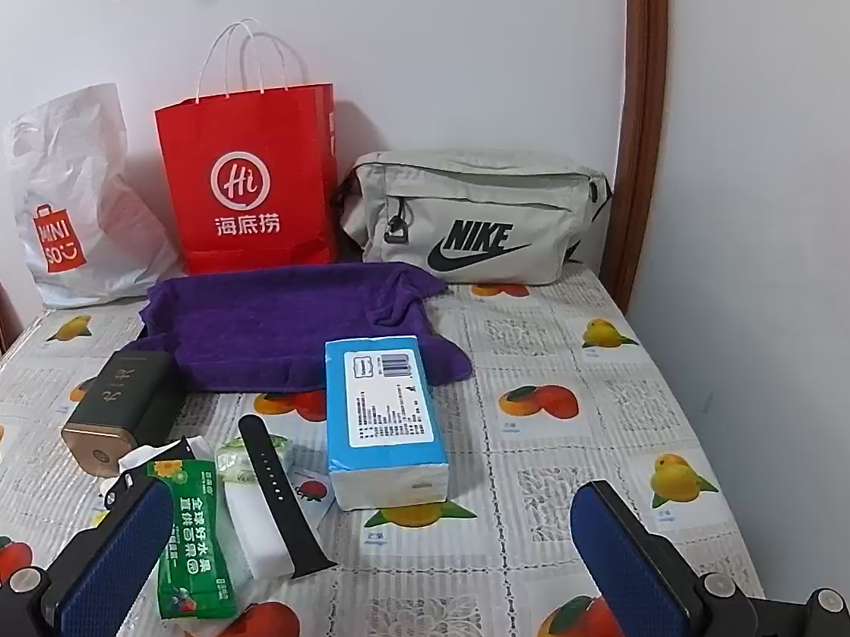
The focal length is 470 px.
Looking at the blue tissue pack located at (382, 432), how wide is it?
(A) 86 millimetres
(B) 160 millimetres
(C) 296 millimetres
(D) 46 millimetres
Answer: (A) 86 millimetres
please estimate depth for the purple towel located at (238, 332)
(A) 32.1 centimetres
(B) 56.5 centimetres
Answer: (B) 56.5 centimetres
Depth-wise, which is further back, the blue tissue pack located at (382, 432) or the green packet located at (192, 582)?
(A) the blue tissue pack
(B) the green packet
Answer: (A) the blue tissue pack
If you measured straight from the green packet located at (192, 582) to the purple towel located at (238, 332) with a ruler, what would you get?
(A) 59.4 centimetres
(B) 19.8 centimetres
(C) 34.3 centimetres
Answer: (C) 34.3 centimetres
